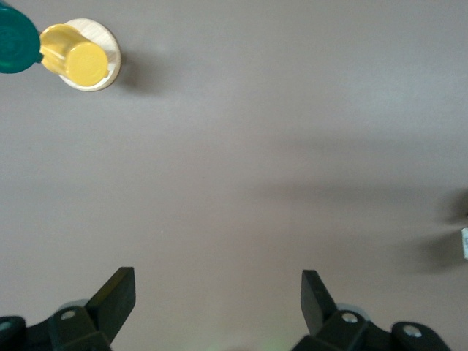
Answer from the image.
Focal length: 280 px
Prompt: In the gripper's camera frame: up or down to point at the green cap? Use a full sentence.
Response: To face the green cap head-on, the arm should shift in its camera frame up.

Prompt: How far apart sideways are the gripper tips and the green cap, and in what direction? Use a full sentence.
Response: Laterally, the green cap lies away from the gripper tips by 21.3 cm left.

